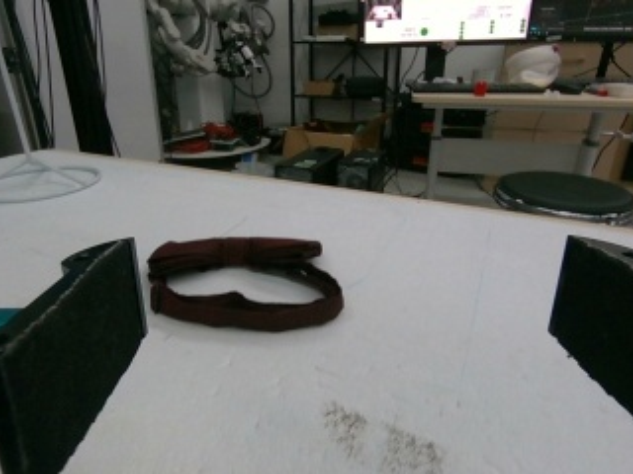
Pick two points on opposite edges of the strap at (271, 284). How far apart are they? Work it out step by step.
Actual size ≈ 11.0 cm
Edges: (153, 284), (339, 284)
Size in pixels = 339 − 153 = 186 px
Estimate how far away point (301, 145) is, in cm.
283.1
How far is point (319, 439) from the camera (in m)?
0.17
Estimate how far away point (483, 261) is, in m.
0.31
